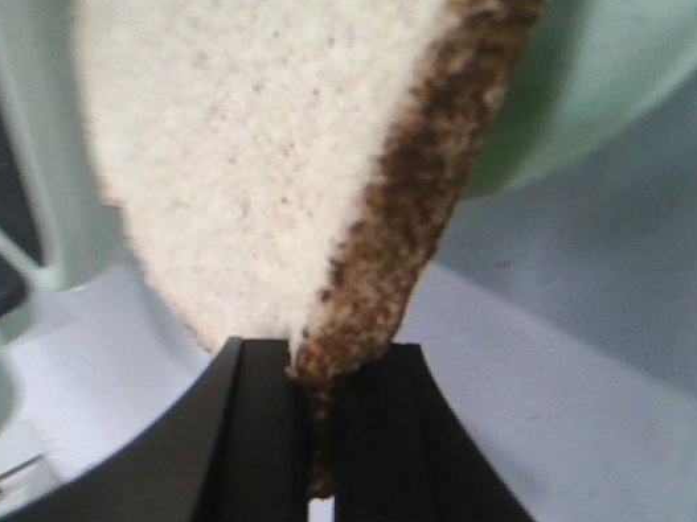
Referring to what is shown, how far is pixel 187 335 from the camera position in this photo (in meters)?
0.318

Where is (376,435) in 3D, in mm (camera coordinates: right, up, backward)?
(4, -23, -87)

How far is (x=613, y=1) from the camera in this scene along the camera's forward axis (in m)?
0.110

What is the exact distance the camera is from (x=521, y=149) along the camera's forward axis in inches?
4.93

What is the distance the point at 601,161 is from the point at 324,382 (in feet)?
0.240

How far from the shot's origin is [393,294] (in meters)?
0.096

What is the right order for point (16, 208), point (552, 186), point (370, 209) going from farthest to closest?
point (16, 208)
point (552, 186)
point (370, 209)

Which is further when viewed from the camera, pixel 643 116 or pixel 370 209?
pixel 643 116

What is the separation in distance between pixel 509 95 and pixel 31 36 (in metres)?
0.151

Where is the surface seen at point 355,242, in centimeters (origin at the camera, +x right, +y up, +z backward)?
(0.1, 0.3, -9.2)

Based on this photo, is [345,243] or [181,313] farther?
[181,313]

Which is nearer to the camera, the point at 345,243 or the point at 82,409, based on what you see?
the point at 345,243

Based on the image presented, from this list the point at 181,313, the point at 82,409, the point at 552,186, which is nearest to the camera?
the point at 552,186

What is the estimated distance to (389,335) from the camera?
101mm

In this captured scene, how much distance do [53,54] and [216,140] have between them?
0.315 ft

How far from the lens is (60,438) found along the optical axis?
0.621m

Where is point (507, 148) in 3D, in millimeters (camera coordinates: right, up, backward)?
(30, 22, -125)

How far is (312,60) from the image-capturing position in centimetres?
11.2

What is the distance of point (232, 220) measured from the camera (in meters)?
0.139

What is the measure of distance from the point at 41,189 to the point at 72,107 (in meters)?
0.029

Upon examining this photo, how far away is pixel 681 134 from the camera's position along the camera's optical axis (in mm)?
119

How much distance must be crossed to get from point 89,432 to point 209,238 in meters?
0.447

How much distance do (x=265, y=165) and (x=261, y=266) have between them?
0.020 metres
